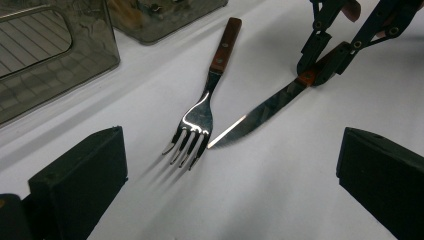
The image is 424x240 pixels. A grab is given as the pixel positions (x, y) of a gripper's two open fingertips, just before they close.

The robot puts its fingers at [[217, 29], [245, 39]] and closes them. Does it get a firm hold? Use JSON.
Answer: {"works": true}

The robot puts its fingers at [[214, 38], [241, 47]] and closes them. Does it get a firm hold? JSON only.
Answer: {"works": true}

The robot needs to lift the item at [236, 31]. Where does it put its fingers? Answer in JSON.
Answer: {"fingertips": [[207, 47], [242, 56]]}

